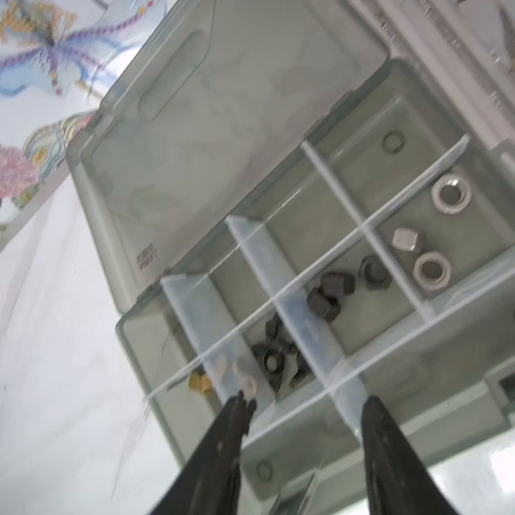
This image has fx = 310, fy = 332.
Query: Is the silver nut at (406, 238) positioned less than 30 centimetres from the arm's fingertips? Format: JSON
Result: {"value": true}
